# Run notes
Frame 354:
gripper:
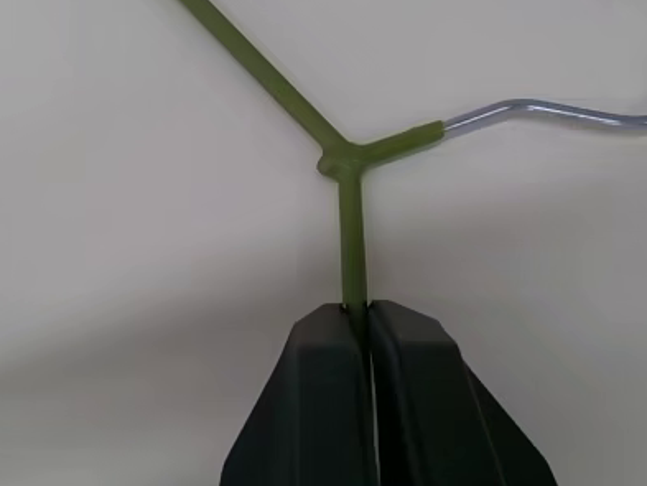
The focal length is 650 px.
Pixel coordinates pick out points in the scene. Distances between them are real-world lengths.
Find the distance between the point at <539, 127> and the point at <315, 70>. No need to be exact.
0.04 m

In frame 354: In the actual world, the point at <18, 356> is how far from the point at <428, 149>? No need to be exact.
0.08 m

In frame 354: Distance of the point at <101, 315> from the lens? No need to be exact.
0.10 m

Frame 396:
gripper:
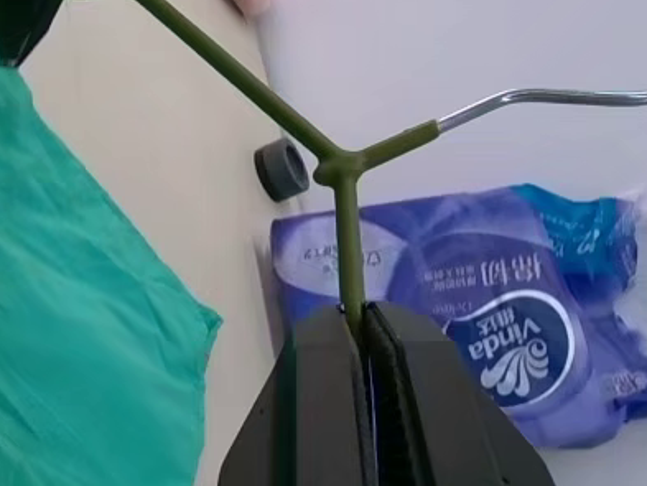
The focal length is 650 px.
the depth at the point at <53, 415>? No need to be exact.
0.30 m

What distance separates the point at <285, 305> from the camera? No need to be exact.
0.61 m

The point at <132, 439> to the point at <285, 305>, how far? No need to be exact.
0.27 m

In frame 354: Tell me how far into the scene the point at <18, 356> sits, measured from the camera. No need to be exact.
0.10 m

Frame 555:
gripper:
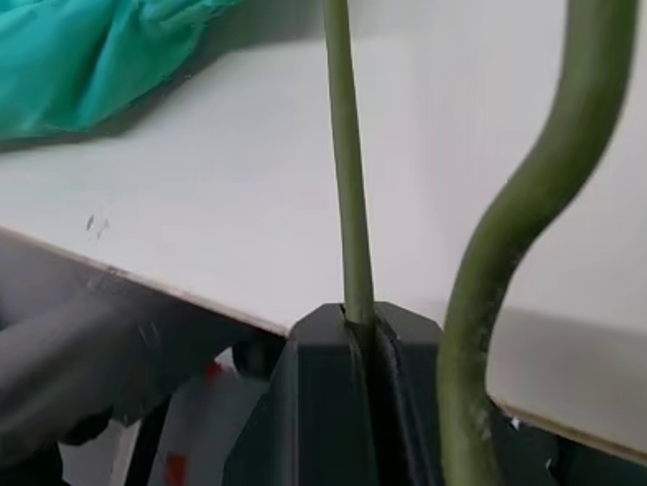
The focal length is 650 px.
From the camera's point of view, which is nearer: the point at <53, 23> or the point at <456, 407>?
the point at <456, 407>

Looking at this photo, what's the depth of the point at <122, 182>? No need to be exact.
0.19 m

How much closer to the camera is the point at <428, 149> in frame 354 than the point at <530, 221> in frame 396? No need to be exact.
0.53 m

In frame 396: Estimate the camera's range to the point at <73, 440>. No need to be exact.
0.31 m

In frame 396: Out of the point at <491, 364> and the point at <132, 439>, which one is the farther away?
the point at <491, 364>

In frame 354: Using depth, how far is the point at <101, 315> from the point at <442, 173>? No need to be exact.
0.06 m

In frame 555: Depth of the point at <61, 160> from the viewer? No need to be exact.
0.20 m

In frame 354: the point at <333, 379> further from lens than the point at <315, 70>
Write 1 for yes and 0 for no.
0

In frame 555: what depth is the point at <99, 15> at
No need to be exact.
0.18 m

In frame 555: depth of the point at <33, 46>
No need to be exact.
0.19 m

